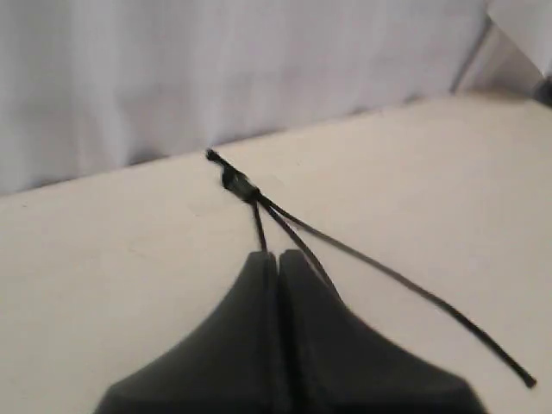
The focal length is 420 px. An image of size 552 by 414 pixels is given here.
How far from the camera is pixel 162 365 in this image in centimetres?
6.3

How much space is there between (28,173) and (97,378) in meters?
0.283

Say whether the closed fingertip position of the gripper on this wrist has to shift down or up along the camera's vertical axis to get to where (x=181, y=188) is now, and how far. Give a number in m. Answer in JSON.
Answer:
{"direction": "up", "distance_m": 0.031}

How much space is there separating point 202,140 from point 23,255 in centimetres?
29.0

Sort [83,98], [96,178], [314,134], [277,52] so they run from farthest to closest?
[314,134], [277,52], [96,178], [83,98]

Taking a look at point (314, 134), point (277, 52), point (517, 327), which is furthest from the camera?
point (314, 134)

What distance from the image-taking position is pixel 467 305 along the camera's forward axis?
47.2cm

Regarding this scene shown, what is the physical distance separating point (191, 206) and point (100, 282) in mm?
148

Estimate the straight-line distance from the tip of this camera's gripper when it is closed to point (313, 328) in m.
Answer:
0.045

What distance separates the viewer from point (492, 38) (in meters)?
0.950

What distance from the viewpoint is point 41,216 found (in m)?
0.492

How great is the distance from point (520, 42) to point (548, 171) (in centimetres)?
31.5

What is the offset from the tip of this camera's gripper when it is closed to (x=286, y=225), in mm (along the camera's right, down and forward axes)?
(13, 16, 412)

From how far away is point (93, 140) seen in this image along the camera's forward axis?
0.542m

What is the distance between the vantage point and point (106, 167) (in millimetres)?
577

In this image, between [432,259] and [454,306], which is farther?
[432,259]

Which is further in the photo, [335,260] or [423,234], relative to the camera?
[423,234]

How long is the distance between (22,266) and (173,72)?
287mm

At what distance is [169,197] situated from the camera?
54.7 centimetres

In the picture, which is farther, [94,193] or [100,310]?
[94,193]

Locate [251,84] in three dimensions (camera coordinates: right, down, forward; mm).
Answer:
(-35, -156, 640)

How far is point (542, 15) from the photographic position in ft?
2.780

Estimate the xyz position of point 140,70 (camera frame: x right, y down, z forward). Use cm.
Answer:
(-16.5, -14.4, 52.4)

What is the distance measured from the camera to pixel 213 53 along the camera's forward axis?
0.570 m

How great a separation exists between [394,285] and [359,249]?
61mm

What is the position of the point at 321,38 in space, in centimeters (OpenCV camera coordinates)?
(7.3, -23.4, 66.7)

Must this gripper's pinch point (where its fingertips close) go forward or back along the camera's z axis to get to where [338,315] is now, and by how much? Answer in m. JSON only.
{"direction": "back", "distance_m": 0.039}
